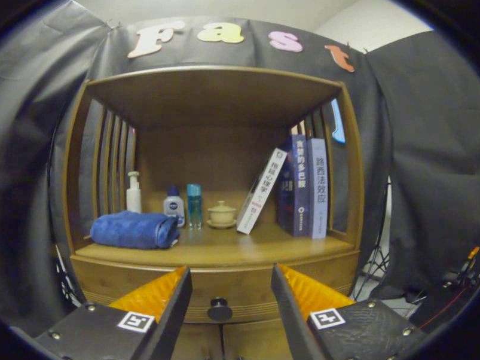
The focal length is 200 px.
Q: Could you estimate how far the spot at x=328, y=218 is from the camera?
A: About 41.1 centimetres.
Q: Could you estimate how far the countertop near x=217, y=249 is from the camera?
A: About 34.8 centimetres.
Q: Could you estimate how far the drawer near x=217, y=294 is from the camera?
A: About 24.6 centimetres.
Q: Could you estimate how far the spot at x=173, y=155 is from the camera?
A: About 61.8 centimetres.
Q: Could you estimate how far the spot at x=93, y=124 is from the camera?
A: About 60.5 centimetres.
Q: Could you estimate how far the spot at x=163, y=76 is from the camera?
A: About 30.1 centimetres.
